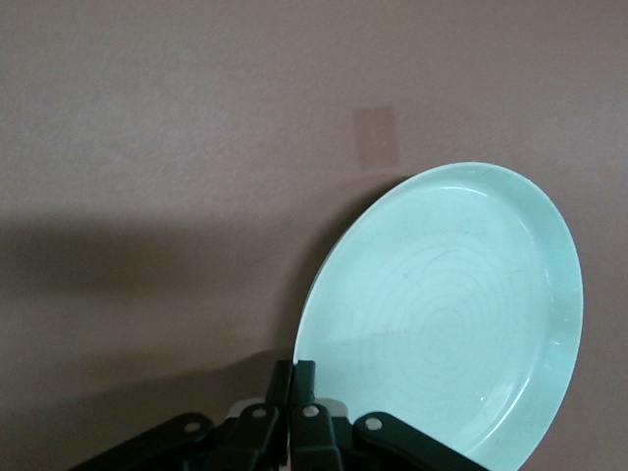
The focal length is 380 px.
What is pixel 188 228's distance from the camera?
0.496 feet

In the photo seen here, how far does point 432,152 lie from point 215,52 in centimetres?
11.4

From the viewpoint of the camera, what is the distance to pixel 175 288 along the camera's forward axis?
15.1cm

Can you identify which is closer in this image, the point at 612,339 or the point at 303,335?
the point at 303,335

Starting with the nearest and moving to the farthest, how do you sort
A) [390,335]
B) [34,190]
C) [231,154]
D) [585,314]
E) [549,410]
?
[34,190] → [231,154] → [390,335] → [549,410] → [585,314]

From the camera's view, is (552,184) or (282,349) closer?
(282,349)

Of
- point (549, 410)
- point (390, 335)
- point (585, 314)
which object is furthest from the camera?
point (585, 314)

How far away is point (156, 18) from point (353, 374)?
0.170 m

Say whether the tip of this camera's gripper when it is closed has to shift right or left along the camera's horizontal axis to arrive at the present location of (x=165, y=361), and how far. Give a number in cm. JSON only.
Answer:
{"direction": "left", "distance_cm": 5.1}

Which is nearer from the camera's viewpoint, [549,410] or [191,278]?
[191,278]

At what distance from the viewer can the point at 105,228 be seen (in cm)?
13.9

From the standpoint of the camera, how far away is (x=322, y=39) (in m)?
0.166

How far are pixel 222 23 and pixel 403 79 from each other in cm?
8.8

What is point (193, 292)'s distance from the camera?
154 mm

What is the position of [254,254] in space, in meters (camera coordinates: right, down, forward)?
(-0.027, 0.006, 0.163)

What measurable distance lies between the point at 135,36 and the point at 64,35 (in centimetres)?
2.2

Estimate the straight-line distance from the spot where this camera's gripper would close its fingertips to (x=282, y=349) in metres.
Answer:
0.016

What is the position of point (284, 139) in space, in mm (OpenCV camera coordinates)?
(-14, -43, 163)

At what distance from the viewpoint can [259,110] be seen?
0.158 metres

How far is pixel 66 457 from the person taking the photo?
14.1 cm

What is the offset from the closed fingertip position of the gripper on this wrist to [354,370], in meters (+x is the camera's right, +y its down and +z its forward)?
(0.028, 0.000, 0.016)

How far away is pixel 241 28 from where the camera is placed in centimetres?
15.2

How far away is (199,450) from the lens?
106 millimetres

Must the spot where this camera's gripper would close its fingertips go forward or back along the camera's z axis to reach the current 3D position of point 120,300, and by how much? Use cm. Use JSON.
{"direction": "back", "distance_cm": 2.1}

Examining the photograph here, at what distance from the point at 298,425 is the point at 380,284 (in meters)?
0.084

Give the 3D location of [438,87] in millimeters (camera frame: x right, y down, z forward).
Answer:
(62, -78, 193)

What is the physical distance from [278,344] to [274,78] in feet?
0.379
